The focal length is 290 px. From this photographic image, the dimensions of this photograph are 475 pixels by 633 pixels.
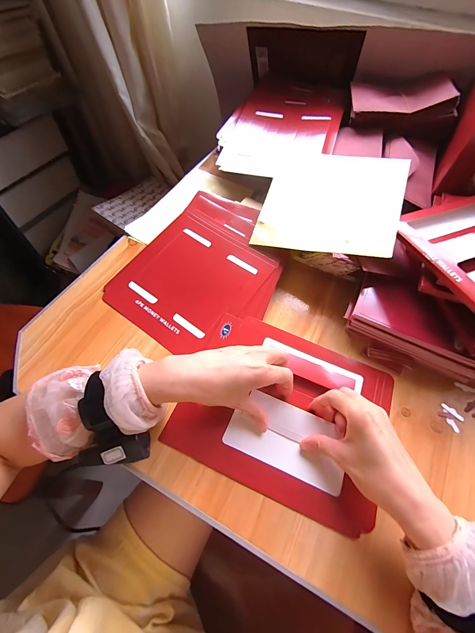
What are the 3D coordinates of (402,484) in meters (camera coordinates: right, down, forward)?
(0.151, 0.153, 0.261)

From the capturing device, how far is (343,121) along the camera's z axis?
58.2 centimetres

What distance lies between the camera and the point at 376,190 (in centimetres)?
46.9

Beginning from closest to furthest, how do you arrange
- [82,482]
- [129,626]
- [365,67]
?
[129,626] → [365,67] → [82,482]

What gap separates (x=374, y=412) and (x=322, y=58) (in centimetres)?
74.7

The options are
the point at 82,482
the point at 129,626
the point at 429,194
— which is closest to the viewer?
the point at 129,626

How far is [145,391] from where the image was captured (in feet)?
0.965

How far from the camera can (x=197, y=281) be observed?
463 millimetres

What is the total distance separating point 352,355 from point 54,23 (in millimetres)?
1203

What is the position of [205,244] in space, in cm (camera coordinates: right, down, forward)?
(-5.5, -12.4, 49.1)

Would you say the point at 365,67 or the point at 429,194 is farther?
the point at 365,67

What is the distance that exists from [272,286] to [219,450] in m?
0.247

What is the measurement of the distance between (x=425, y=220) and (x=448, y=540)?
0.391 meters

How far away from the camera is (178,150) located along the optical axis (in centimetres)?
94.7

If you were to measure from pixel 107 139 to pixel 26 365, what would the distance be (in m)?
1.057

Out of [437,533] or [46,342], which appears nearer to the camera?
[437,533]

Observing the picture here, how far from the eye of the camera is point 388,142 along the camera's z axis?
0.553 m

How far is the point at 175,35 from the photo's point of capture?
0.711m

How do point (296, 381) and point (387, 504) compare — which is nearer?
point (387, 504)

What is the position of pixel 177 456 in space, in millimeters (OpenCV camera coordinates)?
(-71, 166, 339)

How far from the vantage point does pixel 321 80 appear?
66.7 cm

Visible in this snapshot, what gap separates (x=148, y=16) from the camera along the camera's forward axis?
672 mm

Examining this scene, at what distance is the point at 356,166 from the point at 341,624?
2.650 feet
